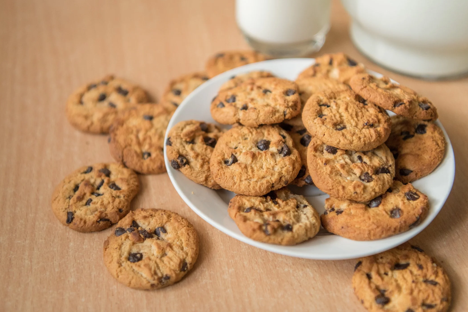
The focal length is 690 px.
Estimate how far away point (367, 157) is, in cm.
42.1
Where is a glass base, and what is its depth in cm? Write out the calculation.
Location: (288, 46)
Endpoints: (251, 46), (323, 43)
Size in the image = √((323 − 251)² + (46 − 43)²) = 72 px
Real size ≈ 6.1 cm
Distance from the camera = focal length × real size ÷ size in the image = 690 × 6.1 ÷ 72 = 58.5 cm
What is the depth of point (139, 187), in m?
0.465
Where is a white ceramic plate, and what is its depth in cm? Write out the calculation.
Location: (316, 197)
Endpoints: (166, 132), (424, 226)
Size in the image = √((424 − 166)² + (226 − 132)²) = 275 px
Real size ≈ 16.8 cm
Distance from the camera = focal length × real size ÷ size in the image = 690 × 16.8 ÷ 275 = 42.2 cm
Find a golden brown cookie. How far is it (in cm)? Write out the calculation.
Location: (376, 213)
Endpoints: (322, 223), (428, 204)
Size in the image = √((428 − 322)² + (223 − 204)²) = 108 px
Real size ≈ 6.3 cm
Distance from the camera = focal length × real size ÷ size in the image = 690 × 6.3 ÷ 108 = 40.2 cm
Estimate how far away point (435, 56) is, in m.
0.522
